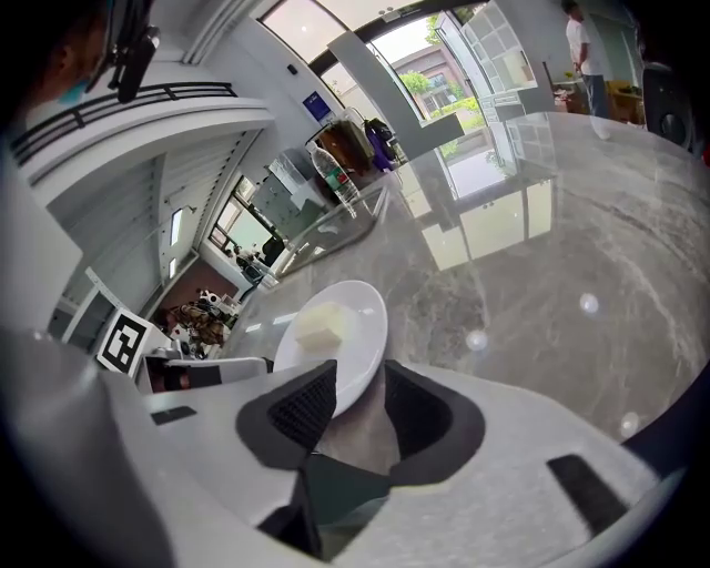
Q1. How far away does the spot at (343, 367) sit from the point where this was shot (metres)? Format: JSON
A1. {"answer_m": 0.129}

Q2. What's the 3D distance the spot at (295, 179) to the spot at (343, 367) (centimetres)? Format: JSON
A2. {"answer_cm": 322.7}

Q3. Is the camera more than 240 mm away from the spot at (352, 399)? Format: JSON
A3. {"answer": false}

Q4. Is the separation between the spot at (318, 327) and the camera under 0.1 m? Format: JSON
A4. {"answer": false}

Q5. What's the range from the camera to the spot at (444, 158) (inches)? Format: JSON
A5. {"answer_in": 13.4}

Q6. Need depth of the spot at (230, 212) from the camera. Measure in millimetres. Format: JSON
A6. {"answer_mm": 3850}

